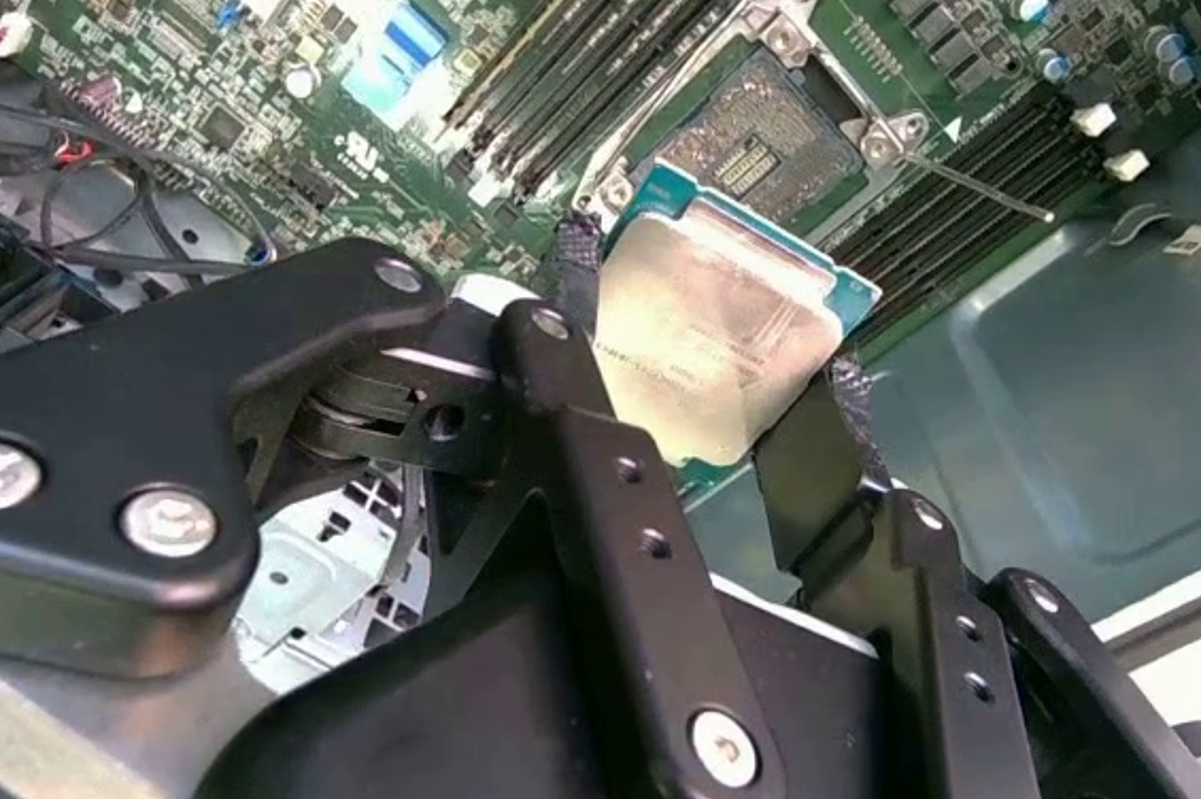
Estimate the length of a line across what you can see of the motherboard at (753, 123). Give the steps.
True span ≈ 35.3 cm
Endpoints: (103, 123), (1197, 123)
Apparent span = 1197 - 103 = 1094 px
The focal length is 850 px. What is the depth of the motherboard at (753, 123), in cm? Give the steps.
Distance = focal length * true span / apparent span = 850 * 35.3 / 1094 = 27.4 cm
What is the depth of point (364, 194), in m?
0.29
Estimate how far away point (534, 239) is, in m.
0.30
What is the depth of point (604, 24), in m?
0.25
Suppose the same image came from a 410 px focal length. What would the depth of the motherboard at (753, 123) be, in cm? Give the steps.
Distance = focal length * true span / apparent span = 410 * 35.3 / 1094 = 13.2 cm
